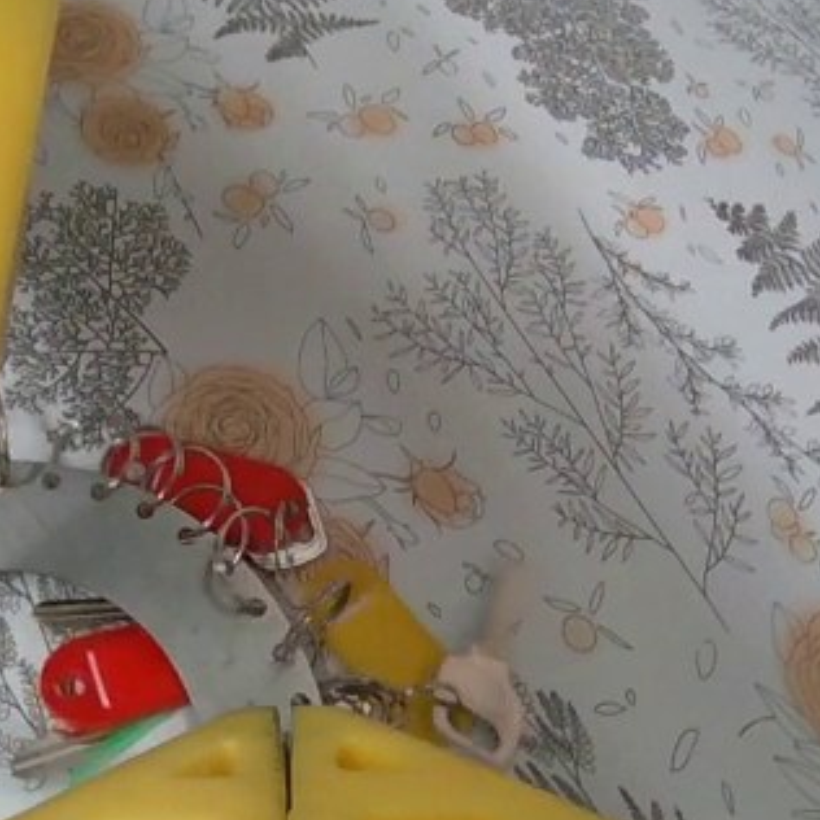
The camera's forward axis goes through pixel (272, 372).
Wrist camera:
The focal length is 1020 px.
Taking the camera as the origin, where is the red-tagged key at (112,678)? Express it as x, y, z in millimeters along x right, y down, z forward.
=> (-34, 65, 215)
